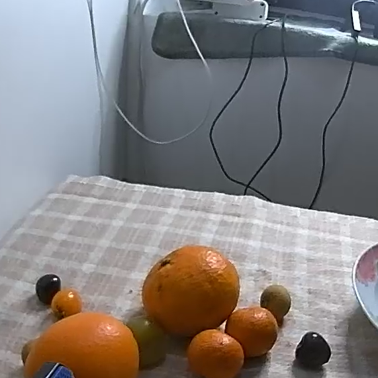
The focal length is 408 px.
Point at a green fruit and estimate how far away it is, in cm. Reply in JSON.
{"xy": [149, 339], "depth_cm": 27.0}
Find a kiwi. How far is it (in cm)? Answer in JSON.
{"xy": [275, 299], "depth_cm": 32.2}
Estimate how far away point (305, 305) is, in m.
0.347
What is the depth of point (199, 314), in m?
0.279
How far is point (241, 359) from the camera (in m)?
0.263
